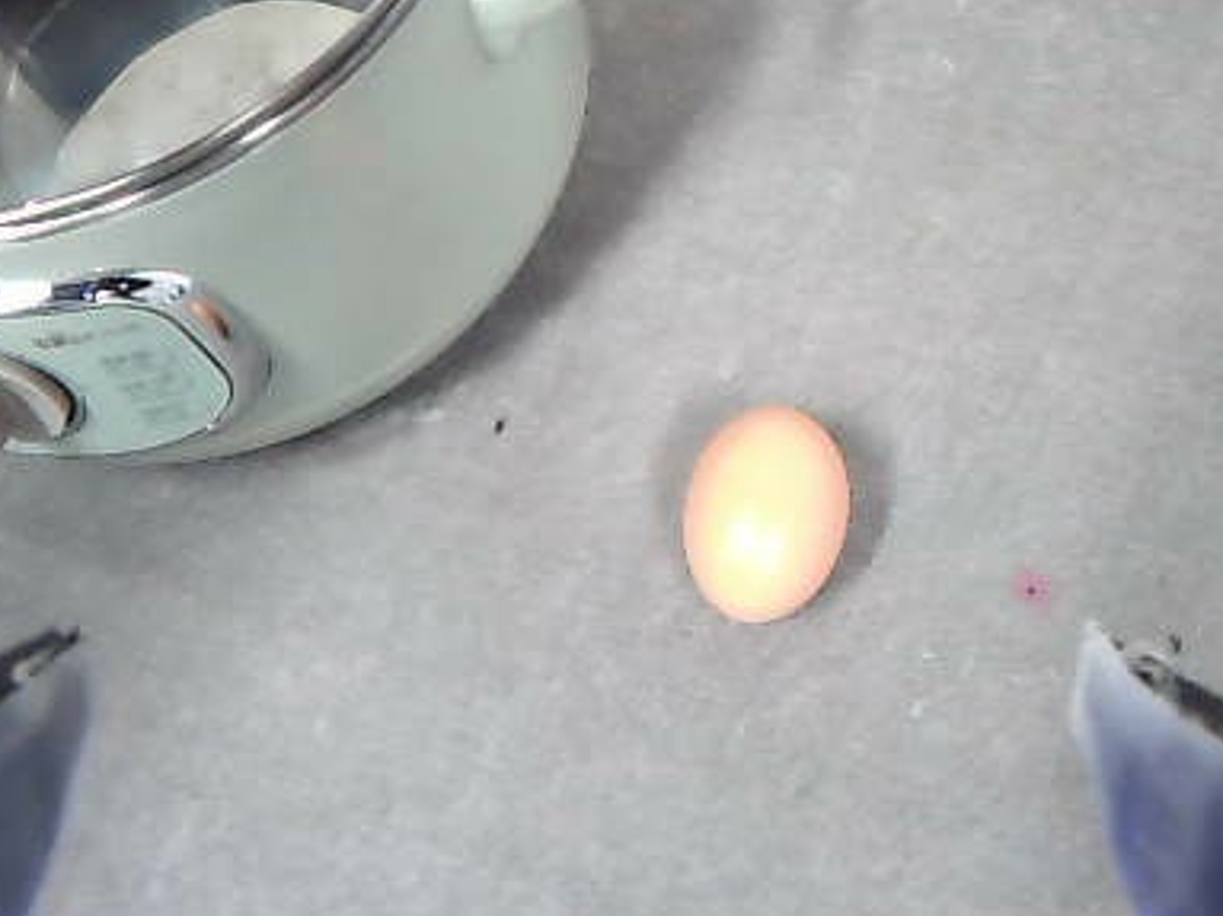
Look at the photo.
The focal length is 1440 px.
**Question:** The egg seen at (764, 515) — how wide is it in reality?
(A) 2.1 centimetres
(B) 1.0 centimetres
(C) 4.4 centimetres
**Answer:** C

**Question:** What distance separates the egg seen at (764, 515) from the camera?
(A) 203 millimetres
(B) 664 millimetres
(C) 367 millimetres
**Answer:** C

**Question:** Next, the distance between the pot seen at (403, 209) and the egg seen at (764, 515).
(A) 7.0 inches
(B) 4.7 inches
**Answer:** B

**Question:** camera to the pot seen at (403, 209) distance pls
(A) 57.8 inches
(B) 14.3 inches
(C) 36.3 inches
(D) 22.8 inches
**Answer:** B

